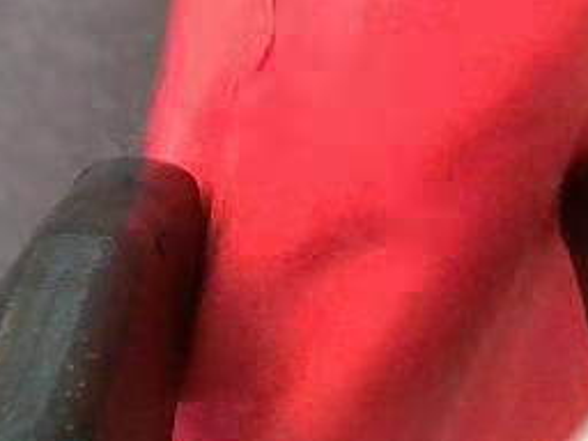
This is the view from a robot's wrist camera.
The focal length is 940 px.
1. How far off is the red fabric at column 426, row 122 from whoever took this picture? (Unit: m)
0.074 metres, roughly.
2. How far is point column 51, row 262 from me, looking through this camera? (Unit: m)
It's roughly 0.072 metres from the lens.
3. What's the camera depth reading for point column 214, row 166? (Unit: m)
It's 0.086 metres away.
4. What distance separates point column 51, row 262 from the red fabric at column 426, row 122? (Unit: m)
Somewhere around 0.031 metres.
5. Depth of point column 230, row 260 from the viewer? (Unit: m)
It's 0.084 metres away.
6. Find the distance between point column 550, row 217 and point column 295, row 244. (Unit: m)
About 0.024 metres, straight-line.
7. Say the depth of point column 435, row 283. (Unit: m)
It's 0.081 metres away.
